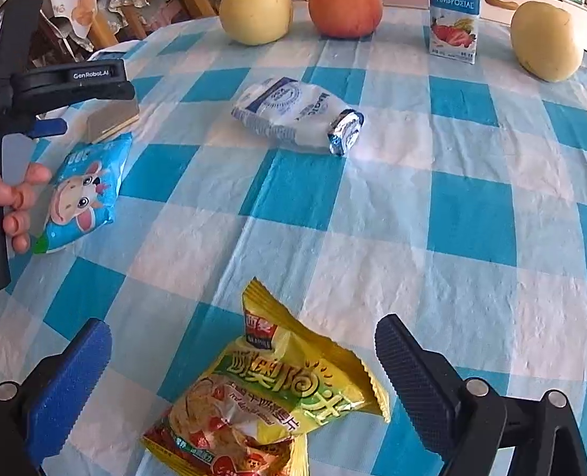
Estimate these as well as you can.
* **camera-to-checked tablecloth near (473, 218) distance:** 16.8cm.
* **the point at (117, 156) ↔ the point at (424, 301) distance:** 23.6cm.
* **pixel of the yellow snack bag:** (265, 420)
